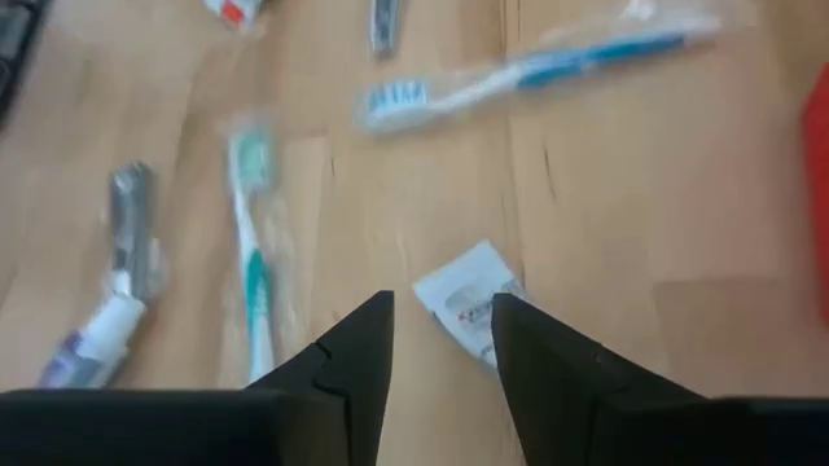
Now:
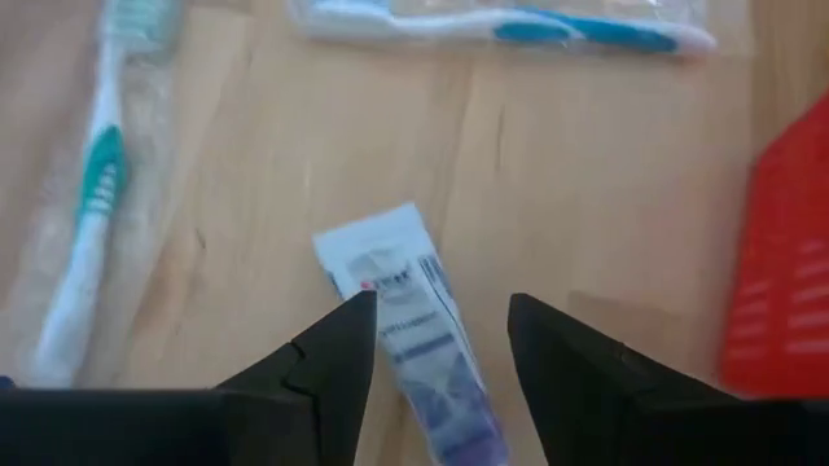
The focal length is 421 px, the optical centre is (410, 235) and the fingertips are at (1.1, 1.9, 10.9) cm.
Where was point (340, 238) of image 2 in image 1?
[434, 282]
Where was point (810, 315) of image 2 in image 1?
out of view
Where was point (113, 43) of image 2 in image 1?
[241, 191]
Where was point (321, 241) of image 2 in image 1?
[420, 287]
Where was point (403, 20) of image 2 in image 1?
[440, 102]
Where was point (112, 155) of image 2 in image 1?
[260, 271]
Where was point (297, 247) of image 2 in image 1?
[404, 299]
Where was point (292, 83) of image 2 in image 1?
[370, 177]
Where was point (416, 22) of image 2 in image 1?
[451, 100]
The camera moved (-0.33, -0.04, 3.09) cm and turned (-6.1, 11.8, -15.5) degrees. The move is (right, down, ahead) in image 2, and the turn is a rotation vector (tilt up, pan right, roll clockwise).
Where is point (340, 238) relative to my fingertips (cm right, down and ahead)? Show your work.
In image 1: (434, 282)
Lens distortion: small
Corrected for the turn = (434, 282) rotated by (6.1, -11.8, 15.5) degrees = (340, 231)
Parallax in y = 231 - 238 = -7 px, too small to triangulate
Depth by eye ~ 13.5 cm
Right of the camera = (x - centre x) * depth / focal length = (340 - 410) * 13.5 / 421 = -2.2 cm
Down from the camera = (y - centre y) * depth / focal length = (238 - 235) * 13.5 / 421 = 0.1 cm
From the fingertips = (right, down, depth) - fingertips = (-2.2, 0.1, 13.5) - (1.1, 1.9, 10.9) = (-3.3, -1.8, 2.6) cm
Is that point where the fingertips would close? no
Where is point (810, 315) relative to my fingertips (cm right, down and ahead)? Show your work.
In image 1: out of view, so can't triangulate
Depth by eye ~ 10.5 cm
Right of the camera = (x - centre x) * depth / focal length = (810 - 410) * 10.5 / 421 = 10.0 cm
Down from the camera = (y - centre y) * depth / focal length = (315 - 235) * 10.5 / 421 = 2.0 cm
From the fingertips = (right, down, depth) - fingertips = (10.0, 2.0, 10.5) - (1.1, 1.9, 10.9) = (8.9, 0.1, -0.4) cm
Is that point where the fingertips would close? no
